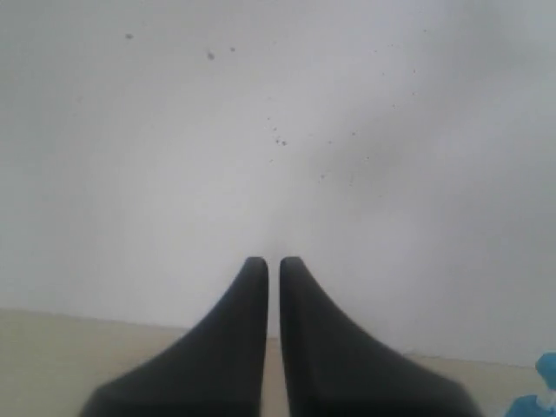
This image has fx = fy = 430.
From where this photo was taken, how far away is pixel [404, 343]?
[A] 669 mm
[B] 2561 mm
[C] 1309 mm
A
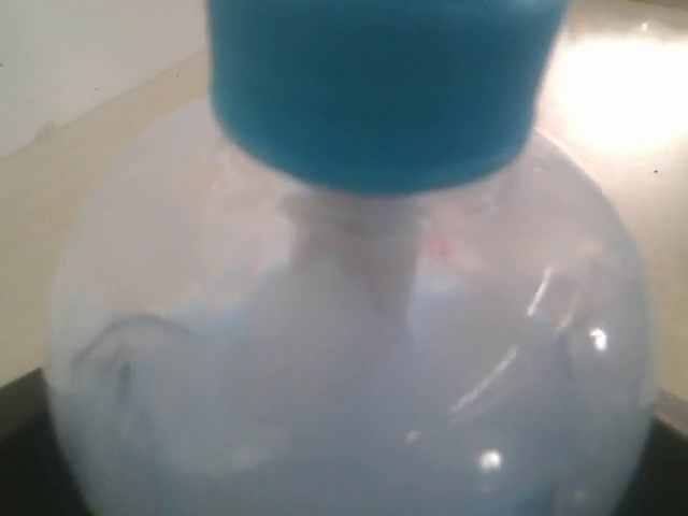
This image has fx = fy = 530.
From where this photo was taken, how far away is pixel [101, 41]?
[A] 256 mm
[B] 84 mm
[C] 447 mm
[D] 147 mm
C
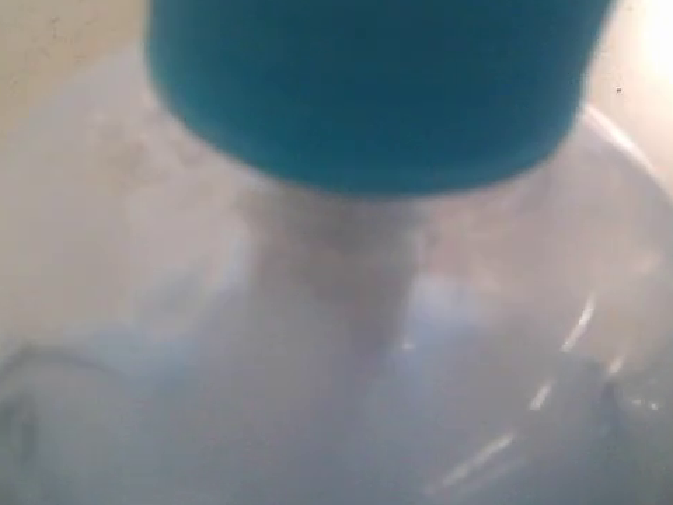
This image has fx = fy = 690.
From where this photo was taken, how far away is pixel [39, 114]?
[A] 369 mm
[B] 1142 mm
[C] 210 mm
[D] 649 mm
A
